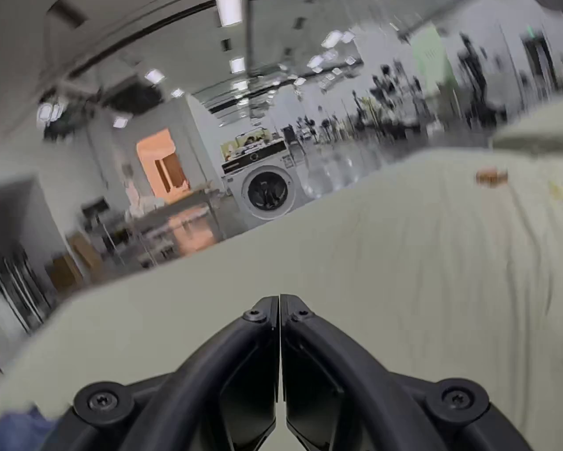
camera to the spot at (382, 261) distance pls
(Unit: m) A rough figure will do. Format: JSON
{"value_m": 0.5}

Depth to the spot at (250, 209), please. (Unit: m) A rough figure will do. Format: JSON
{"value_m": 2.1}

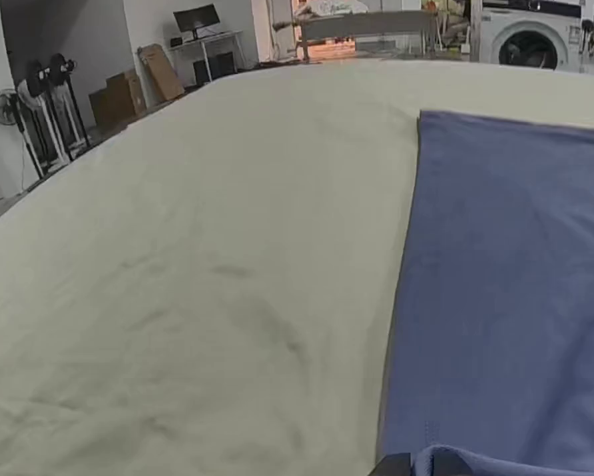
camera to the spot at (483, 126) distance pls
(Unit: m) A rough figure will do. Format: JSON
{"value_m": 0.4}

Depth to the spot at (112, 111), please. (Unit: m) A rough figure will do. Format: JSON
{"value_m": 5.0}

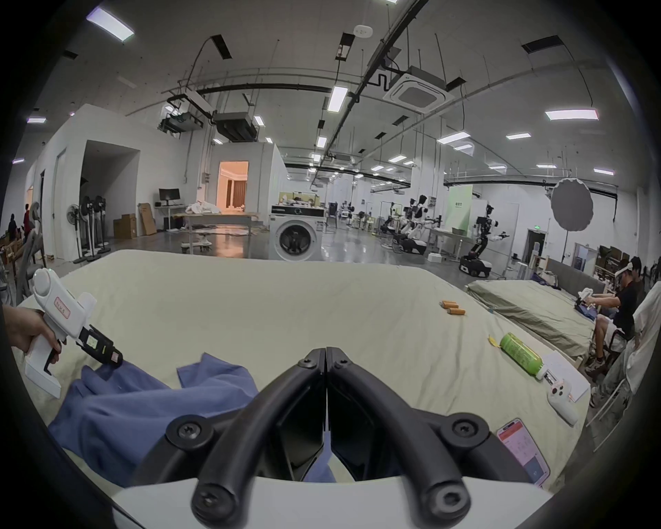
camera to the spot at (379, 365) distance pls
(Unit: m) A rough figure will do. Format: JSON
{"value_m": 0.4}

Depth to the spot at (239, 147), please. (Unit: m) A rough figure will do. Format: JSON
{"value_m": 5.6}

